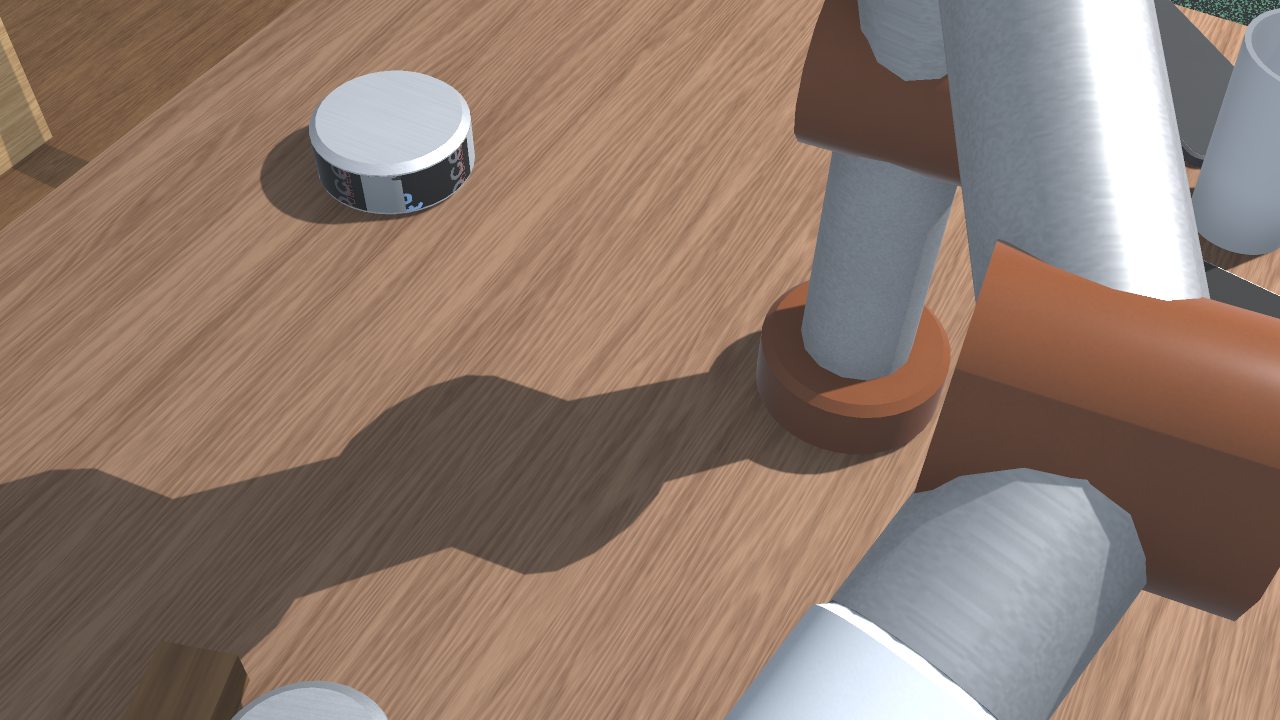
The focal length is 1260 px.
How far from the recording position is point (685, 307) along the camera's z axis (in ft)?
2.066

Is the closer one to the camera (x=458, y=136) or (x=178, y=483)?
(x=178, y=483)

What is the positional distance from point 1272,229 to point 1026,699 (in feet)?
1.583

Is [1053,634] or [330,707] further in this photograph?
[330,707]

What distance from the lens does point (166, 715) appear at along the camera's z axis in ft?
1.527

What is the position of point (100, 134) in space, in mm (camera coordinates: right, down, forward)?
(-853, -357, 1996)

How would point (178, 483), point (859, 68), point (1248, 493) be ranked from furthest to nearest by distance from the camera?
point (178, 483), point (859, 68), point (1248, 493)

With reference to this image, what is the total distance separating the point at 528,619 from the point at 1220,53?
54.6cm

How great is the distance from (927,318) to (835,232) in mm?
98

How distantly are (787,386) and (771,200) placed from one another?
0.516 feet

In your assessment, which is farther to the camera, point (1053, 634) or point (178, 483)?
point (178, 483)

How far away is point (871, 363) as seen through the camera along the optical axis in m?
0.547

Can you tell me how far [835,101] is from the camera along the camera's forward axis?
1.456 ft

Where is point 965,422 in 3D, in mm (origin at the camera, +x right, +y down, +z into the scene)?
(67, 13, 260)

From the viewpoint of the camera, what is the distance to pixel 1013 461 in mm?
258

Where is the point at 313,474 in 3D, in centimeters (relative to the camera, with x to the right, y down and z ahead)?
(-14.5, 5.1, 56.1)

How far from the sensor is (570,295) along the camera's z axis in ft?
2.078

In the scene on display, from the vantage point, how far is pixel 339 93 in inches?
26.67

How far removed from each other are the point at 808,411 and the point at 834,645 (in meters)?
0.306

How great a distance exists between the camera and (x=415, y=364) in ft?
1.978

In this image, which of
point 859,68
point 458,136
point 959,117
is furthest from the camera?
point 458,136

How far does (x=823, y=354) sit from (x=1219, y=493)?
31.0cm

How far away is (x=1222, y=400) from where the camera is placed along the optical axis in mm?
249
